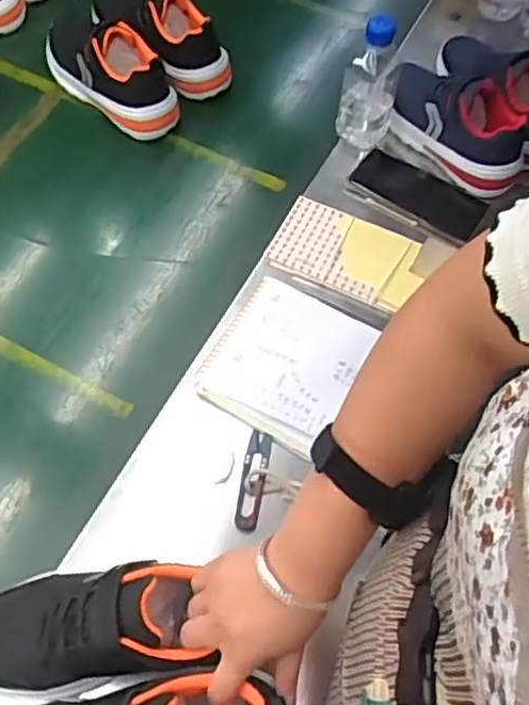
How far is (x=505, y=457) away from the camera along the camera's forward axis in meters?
0.251

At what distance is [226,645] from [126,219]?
19.36 inches

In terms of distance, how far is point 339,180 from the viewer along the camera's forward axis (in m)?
0.921

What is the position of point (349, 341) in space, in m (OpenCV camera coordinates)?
(0.090, -0.012, 0.729)

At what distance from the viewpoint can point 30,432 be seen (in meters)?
0.727

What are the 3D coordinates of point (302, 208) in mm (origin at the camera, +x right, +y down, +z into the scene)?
(46, -174, 820)

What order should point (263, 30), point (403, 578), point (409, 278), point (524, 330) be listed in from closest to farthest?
point (524, 330) → point (403, 578) → point (409, 278) → point (263, 30)

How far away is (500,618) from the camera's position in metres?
0.232

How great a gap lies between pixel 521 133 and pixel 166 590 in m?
0.641

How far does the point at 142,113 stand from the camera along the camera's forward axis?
0.881 meters

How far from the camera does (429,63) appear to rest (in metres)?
1.091

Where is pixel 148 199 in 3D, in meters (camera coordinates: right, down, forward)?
(-0.138, -0.182, 0.809)

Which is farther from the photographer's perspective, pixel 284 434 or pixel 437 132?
pixel 437 132

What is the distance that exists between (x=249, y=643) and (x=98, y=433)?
34.9 cm

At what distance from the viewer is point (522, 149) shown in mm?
819

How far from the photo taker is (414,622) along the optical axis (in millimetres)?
381

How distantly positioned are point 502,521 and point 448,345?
170 millimetres

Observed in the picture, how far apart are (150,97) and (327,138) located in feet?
1.296

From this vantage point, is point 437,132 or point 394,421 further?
point 437,132

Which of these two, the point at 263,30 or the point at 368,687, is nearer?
the point at 368,687

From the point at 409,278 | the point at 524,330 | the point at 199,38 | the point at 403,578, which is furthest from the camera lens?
the point at 199,38

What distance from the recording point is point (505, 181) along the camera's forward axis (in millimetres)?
825

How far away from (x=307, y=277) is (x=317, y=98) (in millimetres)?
448
